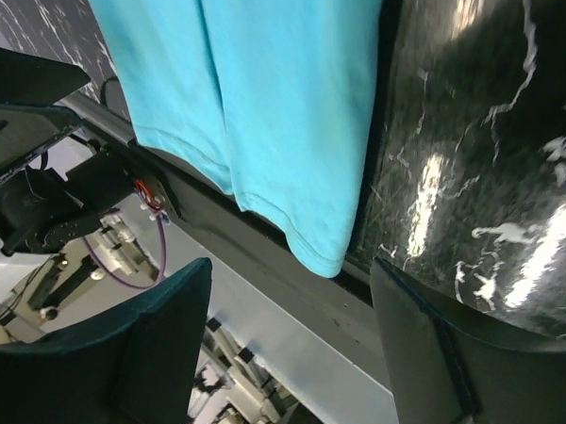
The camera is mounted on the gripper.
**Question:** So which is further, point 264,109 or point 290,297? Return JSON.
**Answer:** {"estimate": "point 290,297"}

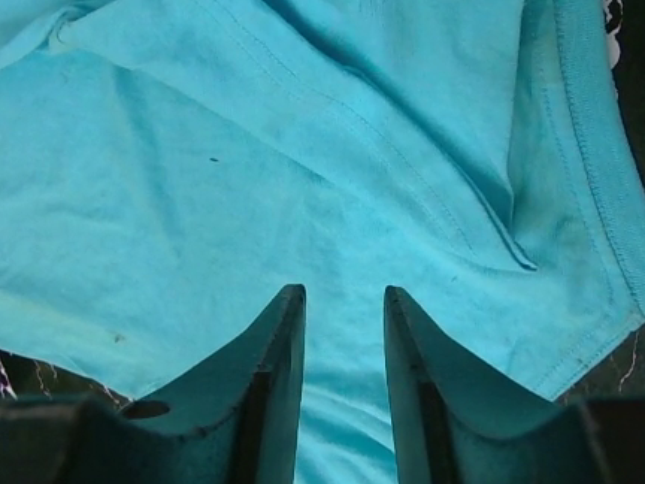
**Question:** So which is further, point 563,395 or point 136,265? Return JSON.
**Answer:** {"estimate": "point 136,265"}

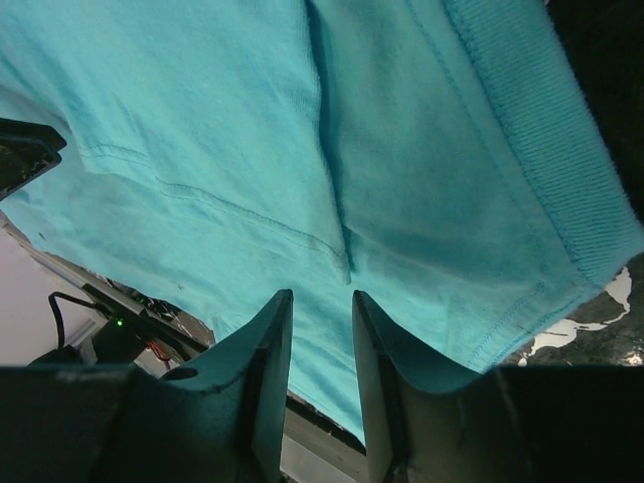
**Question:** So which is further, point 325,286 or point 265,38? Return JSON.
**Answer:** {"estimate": "point 325,286"}

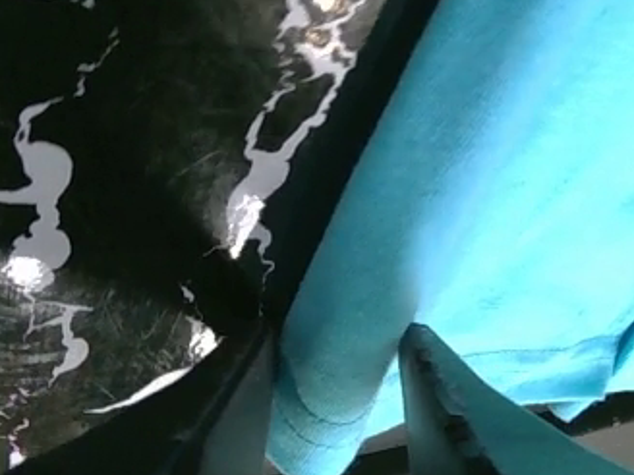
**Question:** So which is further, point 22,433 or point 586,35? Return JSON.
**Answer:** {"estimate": "point 22,433"}

